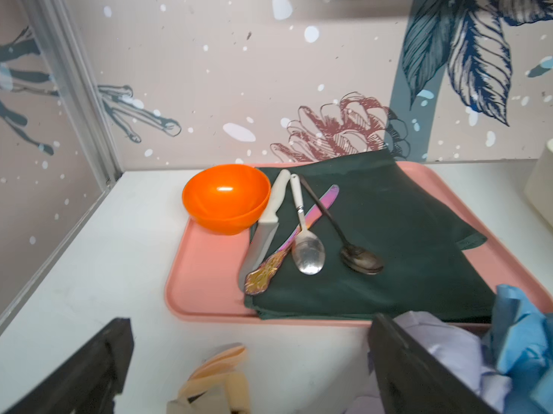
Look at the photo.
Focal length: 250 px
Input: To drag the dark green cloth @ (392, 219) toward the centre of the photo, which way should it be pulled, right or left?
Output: left
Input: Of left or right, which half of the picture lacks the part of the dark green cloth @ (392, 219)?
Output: left
